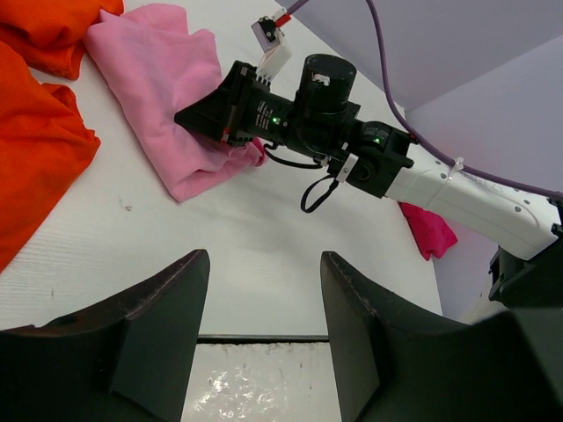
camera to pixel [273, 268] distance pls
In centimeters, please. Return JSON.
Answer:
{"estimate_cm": 52.3}
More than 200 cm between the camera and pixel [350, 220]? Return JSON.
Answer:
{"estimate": false}
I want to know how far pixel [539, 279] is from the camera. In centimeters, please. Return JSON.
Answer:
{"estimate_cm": 37.8}
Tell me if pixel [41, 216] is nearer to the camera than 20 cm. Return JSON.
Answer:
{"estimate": false}
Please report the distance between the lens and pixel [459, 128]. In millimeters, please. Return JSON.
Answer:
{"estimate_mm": 1020}
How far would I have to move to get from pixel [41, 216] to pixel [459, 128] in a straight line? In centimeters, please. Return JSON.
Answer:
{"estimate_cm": 106.9}
